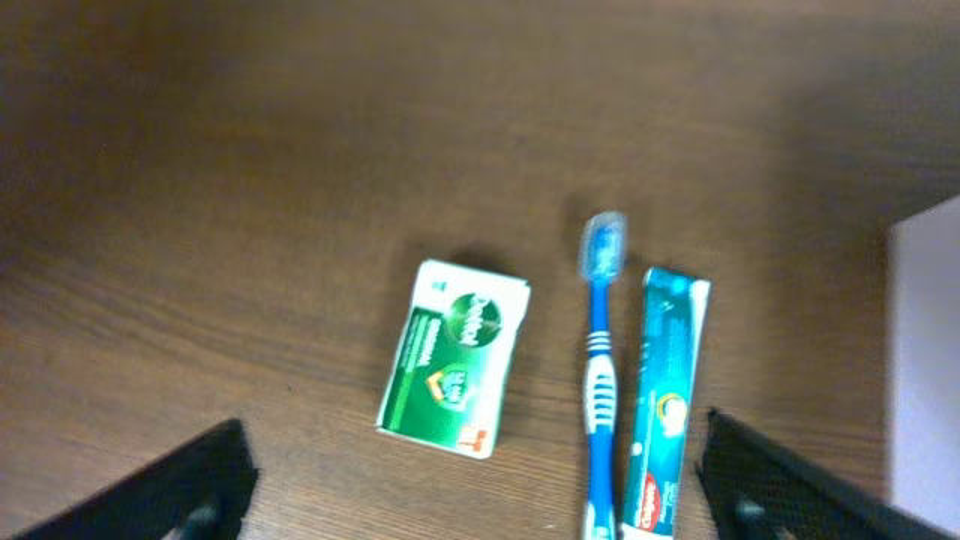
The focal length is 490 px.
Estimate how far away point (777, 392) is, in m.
0.24
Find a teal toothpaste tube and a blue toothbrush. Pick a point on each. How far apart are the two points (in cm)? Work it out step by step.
Teal toothpaste tube: pixel (675, 291), depth ≈ 24.7 cm
Blue toothbrush: pixel (605, 234), depth ≈ 25.6 cm
Gap in the image plane ≈ 4.5 cm
Depth gap = 25.6 − 24.7 = 0.9 cm
Straight-line distance = √(gap in the image plane² + depth gap²) = √(4.5² + 0.9²) = 4.6 cm
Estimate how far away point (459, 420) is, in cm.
22.7
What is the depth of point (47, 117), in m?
0.34
